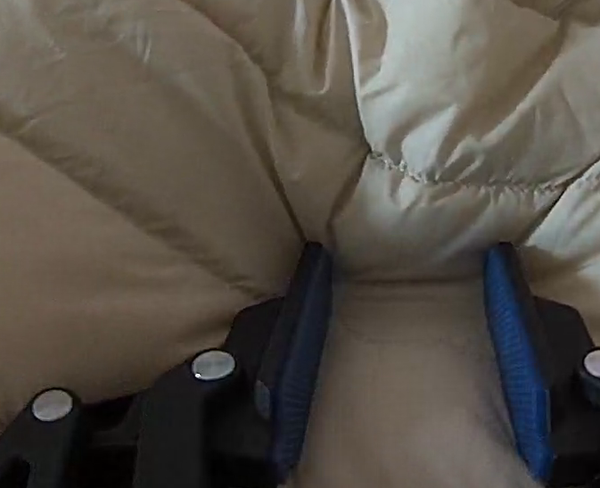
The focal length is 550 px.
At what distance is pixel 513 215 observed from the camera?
110 millimetres

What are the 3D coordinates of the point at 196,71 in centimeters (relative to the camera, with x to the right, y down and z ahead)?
(-2.2, -3.5, 11.0)

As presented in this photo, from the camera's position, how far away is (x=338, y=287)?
127 millimetres

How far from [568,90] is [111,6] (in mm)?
102

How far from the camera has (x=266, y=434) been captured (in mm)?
75

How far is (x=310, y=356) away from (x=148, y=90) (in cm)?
6.2

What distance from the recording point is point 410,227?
114mm

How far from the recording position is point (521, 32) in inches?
4.04

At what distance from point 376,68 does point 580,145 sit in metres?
0.05

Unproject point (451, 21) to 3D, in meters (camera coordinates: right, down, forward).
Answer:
(0.030, -0.045, 0.102)

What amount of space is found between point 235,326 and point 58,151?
5.0cm

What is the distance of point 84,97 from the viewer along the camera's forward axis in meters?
0.11

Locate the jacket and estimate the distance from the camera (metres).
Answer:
[98, 50], 0.108 metres

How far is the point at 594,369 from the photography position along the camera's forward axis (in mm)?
74

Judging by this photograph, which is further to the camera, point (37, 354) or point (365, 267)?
point (365, 267)

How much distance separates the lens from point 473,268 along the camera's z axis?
118 millimetres

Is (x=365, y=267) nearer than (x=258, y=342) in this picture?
No
